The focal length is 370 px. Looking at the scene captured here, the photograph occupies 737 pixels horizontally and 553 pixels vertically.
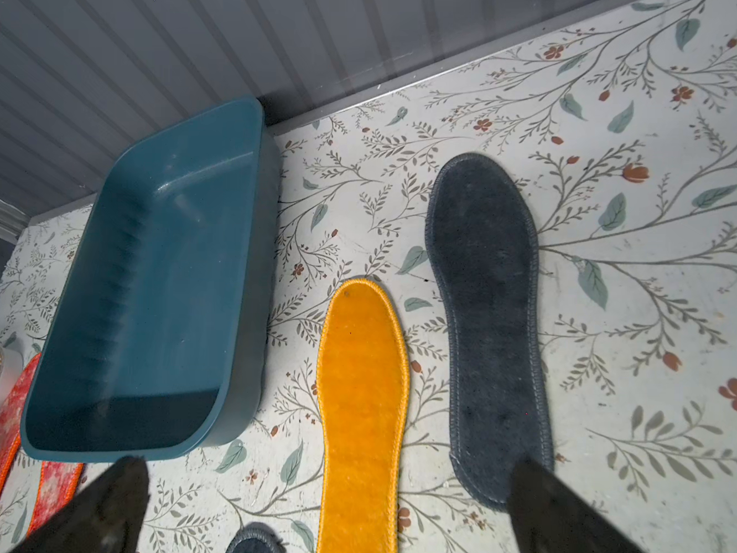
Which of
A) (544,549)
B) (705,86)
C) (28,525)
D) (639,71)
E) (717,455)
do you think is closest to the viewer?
(544,549)

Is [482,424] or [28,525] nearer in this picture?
[482,424]

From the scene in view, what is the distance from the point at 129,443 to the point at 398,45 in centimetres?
48.1

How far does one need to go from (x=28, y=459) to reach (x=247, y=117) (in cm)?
45.1

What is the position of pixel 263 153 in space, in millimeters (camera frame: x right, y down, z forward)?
(-108, -117, 365)

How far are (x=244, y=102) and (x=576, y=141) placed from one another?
32.6 cm

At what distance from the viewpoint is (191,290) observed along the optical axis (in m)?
0.407

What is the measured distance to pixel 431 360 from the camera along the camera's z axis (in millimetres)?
297

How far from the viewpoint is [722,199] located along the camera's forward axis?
0.908 feet

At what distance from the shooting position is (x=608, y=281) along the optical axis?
0.278 m

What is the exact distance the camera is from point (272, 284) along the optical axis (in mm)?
377

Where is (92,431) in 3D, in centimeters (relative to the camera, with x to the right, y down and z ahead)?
(-28.9, 15.1, 36.3)

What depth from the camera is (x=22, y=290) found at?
1.789 ft

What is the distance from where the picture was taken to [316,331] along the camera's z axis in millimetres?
340

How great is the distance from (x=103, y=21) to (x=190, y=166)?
0.166m

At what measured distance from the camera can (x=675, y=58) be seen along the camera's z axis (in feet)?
1.078

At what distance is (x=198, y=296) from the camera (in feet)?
1.308

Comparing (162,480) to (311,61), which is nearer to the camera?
(162,480)

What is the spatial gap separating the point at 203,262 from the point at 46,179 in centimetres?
42.4

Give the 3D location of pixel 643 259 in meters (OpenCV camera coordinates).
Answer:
(0.187, -0.011, 0.277)

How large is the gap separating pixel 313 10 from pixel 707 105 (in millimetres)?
345

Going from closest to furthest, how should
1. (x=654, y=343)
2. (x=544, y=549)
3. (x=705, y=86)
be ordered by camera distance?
(x=544, y=549) < (x=654, y=343) < (x=705, y=86)

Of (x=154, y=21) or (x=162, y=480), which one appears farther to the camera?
(x=154, y=21)
